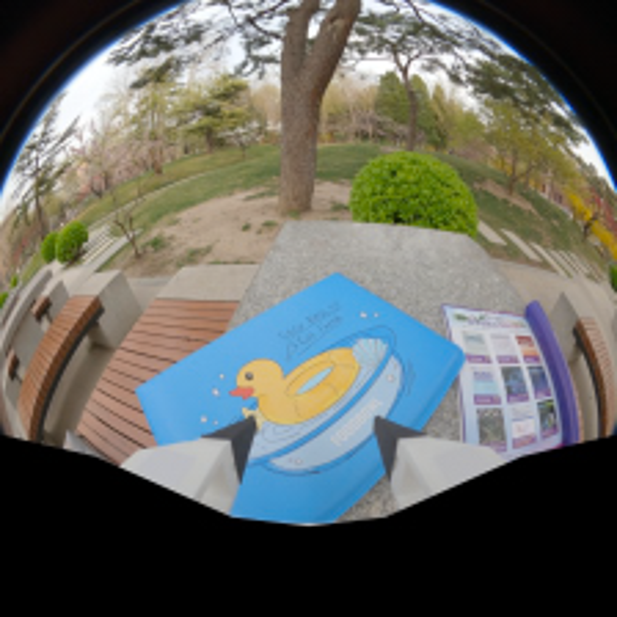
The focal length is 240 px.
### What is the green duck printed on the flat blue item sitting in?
The duck is yellow, not green, and it is pictured in a tub of water.

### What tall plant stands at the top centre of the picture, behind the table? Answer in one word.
Tree

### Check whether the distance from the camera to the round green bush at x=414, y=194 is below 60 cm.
no

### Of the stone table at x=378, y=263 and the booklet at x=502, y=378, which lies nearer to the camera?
the booklet

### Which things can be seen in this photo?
A flat blue item with a duck picture, a purple-edged booklet, a stone table, wooden-slatted benches, trees, bushes and two gripper fingers are in view.

